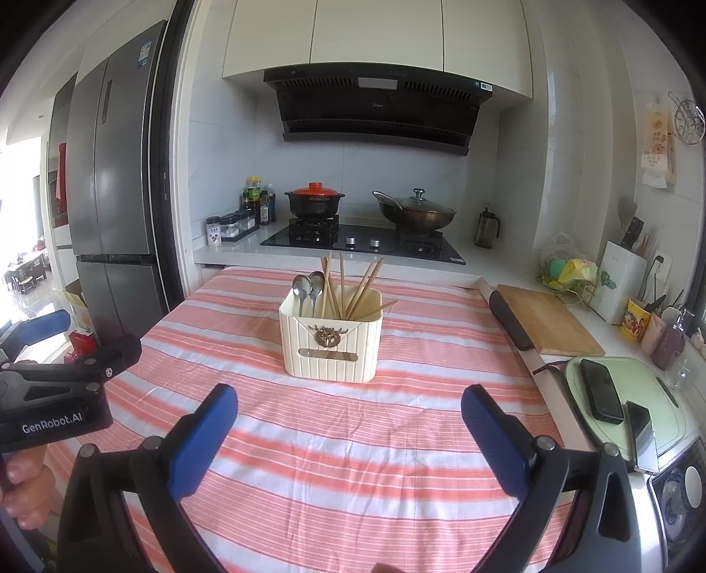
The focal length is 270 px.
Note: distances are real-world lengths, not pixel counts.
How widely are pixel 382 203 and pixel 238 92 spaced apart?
0.882 meters

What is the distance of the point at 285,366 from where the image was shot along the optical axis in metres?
0.471

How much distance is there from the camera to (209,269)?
3.094ft

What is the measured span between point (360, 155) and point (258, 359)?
1133 mm

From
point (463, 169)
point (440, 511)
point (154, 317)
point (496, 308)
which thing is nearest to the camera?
point (440, 511)

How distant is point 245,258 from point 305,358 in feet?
1.924

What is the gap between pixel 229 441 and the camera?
0.326 meters

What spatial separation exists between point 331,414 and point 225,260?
0.739m

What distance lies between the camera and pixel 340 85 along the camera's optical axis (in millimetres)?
866

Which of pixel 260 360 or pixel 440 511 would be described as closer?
pixel 440 511

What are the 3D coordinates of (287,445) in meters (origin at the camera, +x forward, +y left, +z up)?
(0.335, 0.084, -0.197)

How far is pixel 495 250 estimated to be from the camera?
3.805 ft

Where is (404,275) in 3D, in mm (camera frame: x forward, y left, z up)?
(853, -181, 94)

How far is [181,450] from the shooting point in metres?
0.066

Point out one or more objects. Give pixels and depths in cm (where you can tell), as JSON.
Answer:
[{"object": "fridge", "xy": [115, 189]}, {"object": "red-lidded pot", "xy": [314, 201], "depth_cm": 101.3}, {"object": "wooden cutting board", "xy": [545, 319], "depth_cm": 53.5}, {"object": "wok", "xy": [414, 214], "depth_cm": 93.3}, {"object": "gas hob", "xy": [366, 243], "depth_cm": 103.7}, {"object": "phone", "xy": [601, 389]}]

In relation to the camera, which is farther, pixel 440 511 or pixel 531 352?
pixel 531 352

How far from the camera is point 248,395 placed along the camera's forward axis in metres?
0.411

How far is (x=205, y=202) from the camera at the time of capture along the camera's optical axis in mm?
923
